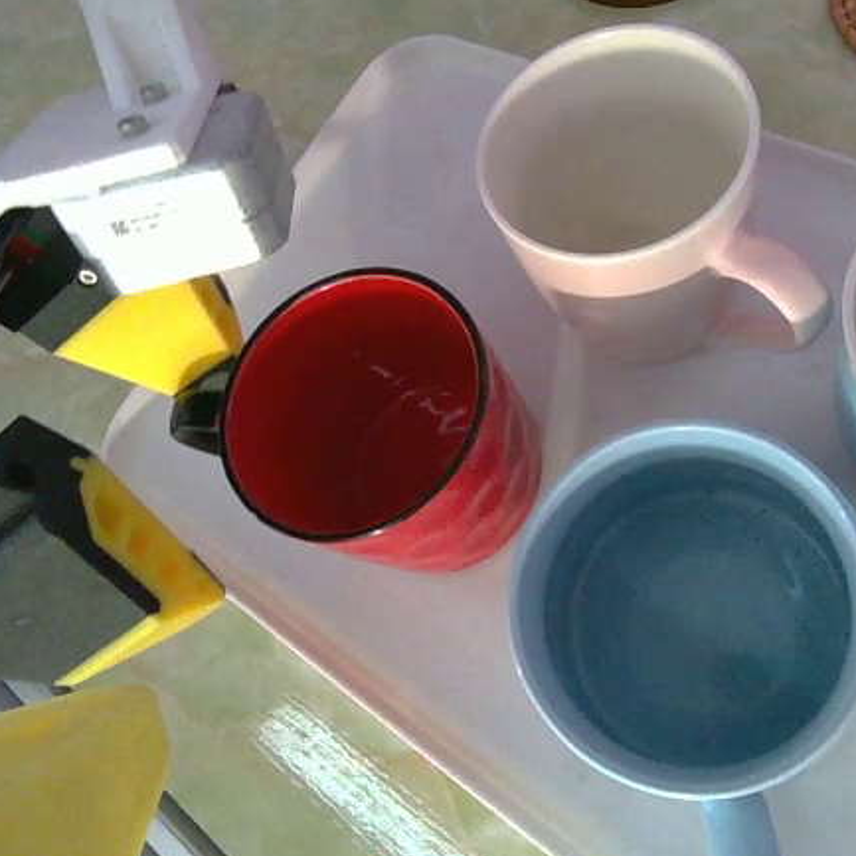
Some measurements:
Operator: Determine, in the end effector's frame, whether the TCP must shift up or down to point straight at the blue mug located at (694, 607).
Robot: Down.
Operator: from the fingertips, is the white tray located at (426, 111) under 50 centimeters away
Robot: Yes.
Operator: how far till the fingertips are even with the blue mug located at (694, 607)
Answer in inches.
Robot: 5.5 inches.
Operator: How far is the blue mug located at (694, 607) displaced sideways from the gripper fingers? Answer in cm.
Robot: 5.4 centimeters to the right.
